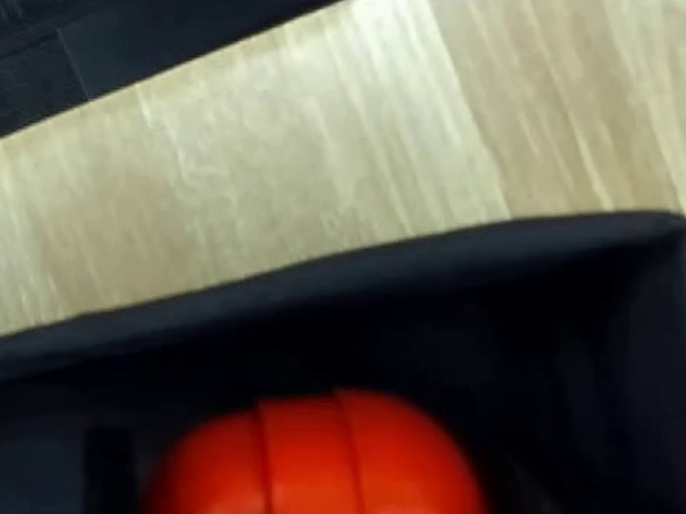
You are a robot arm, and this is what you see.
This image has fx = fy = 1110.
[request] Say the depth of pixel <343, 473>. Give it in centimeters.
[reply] 14.9 cm.
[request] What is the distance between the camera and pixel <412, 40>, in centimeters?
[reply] 21.0 cm.
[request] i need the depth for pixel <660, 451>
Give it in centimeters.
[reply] 16.0 cm.
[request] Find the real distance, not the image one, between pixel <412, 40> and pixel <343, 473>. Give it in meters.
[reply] 0.092 m.
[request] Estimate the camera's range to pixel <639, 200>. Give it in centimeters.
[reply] 20.9 cm.
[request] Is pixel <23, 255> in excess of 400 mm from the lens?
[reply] No.
